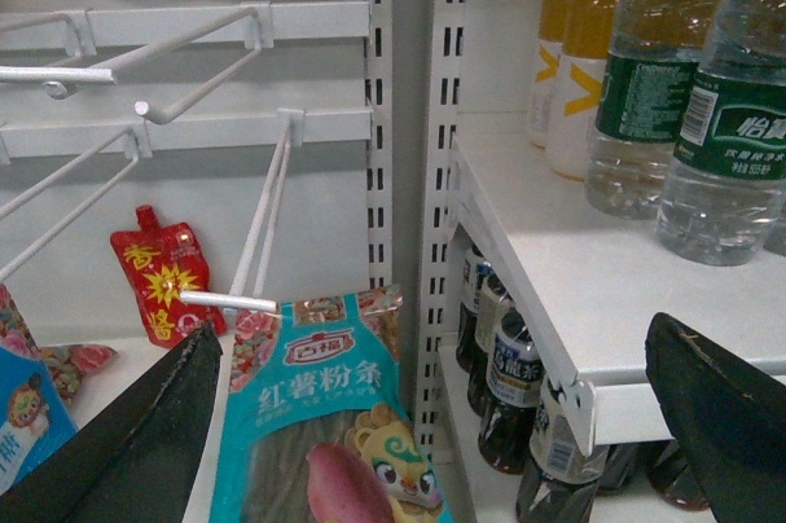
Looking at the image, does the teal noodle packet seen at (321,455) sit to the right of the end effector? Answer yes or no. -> no
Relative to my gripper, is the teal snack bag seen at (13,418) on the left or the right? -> Left.
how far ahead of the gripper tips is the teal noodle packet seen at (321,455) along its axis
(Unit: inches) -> 8.0 inches along the approach axis.
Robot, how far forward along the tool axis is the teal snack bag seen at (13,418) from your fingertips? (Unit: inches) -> About 6.9 inches along the axis.
